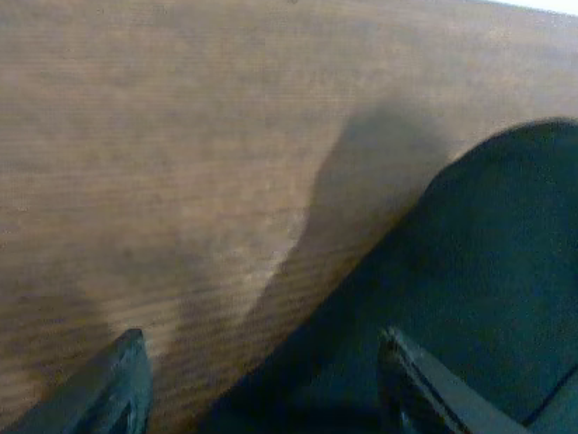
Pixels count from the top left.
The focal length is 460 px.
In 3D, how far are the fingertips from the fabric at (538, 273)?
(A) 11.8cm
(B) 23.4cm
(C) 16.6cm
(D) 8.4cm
(D)
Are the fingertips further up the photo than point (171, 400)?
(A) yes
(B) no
(A)
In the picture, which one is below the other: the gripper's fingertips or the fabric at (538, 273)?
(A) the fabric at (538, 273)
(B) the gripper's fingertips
(B)
